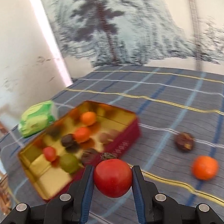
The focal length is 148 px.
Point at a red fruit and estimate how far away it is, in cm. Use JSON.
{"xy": [113, 177], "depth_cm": 10.5}
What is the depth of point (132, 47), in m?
0.74
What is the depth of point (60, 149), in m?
0.34
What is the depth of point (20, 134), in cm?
46.1
